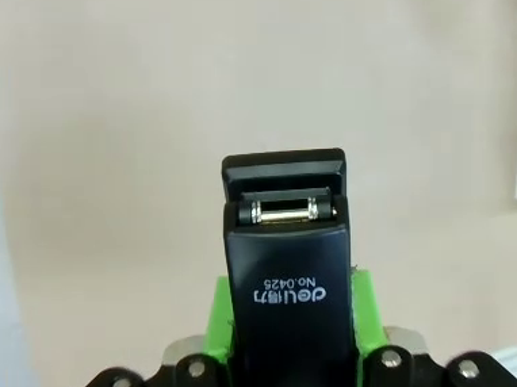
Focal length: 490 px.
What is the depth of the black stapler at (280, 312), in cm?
11.1
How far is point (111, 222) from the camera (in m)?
0.369
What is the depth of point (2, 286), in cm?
106.4
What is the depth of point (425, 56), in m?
0.405
